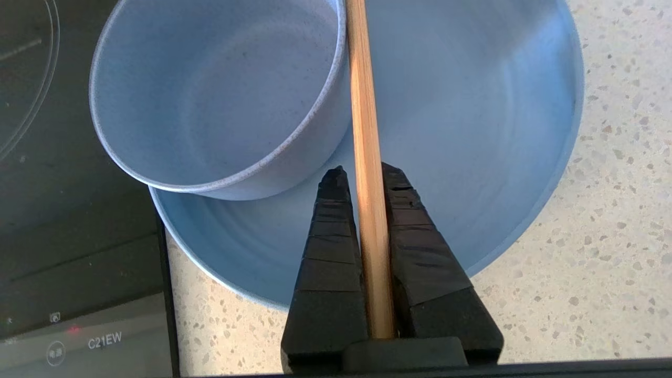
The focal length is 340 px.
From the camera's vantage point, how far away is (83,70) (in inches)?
9.58

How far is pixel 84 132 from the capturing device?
0.234m
